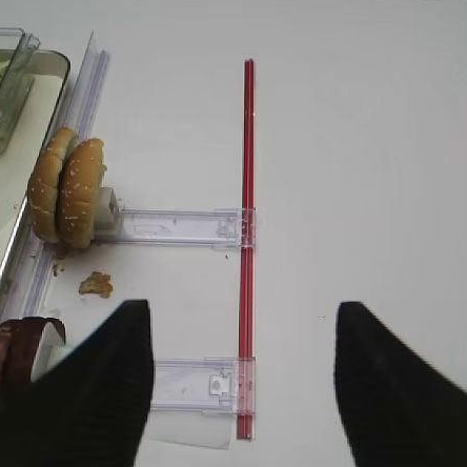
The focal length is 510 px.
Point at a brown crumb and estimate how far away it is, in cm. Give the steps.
Location: (98, 283)
Edge pixels: (82, 281), (112, 286)
Size in pixels = sqrt((112 - 82)^2 + (286 - 281)^2) = 30 px
True size: about 2.4 cm
Distance from the camera = focal length * true size / size in pixels = 510 * 2.4 / 30 = 40.8 cm
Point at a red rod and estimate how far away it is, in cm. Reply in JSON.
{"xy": [245, 425], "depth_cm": 35.0}
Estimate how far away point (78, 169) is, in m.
0.367
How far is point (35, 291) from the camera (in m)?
0.404
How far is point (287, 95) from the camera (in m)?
0.554
